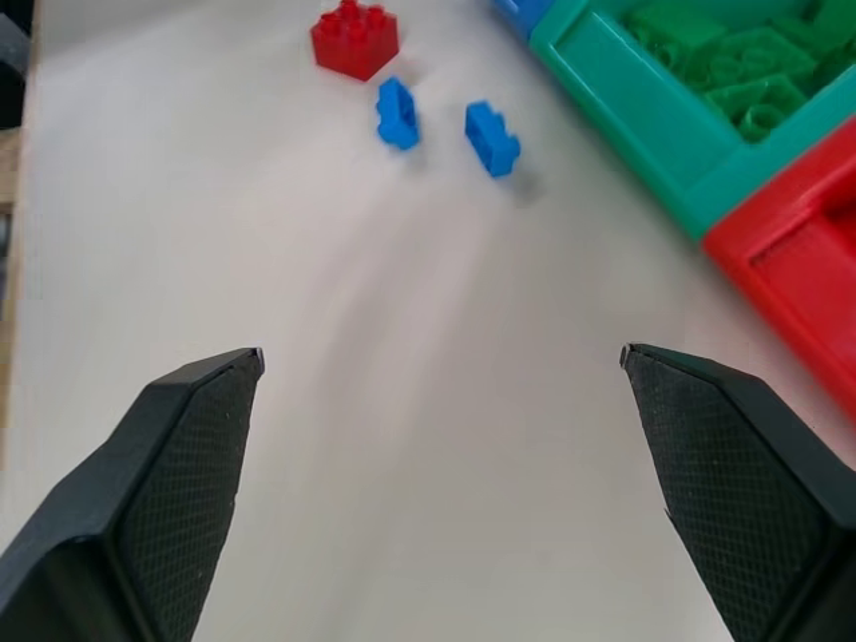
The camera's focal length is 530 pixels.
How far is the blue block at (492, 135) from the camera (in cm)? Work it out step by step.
Real size ~ 1.5 cm
Opposite edges: (474, 148), (505, 128)
Apparent size = sqrt((505 - 474)**2 + (148 - 128)**2) = 37 px
Distance = focal length * real size / apparent size = 530 * 1.5 / 37 = 21.5 cm
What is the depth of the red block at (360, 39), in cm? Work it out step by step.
Real size ~ 4.0 cm
Opposite edges: (316, 23), (396, 52)
Apparent size = sqrt((396 - 316)**2 + (52 - 23)**2) = 85 px
Distance = focal length * real size / apparent size = 530 * 4.0 / 85 = 24.9 cm
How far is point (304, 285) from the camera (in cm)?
19.1
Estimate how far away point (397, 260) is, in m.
0.20
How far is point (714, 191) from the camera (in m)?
0.16
